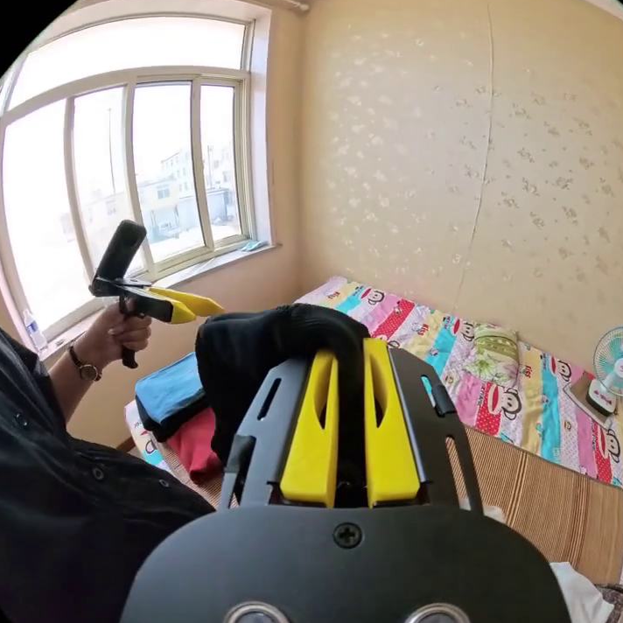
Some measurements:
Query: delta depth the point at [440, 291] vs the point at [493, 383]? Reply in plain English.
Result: by 0.72 m
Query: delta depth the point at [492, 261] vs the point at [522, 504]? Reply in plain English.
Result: by 0.97 m
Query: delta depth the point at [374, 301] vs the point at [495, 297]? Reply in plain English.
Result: by 0.49 m
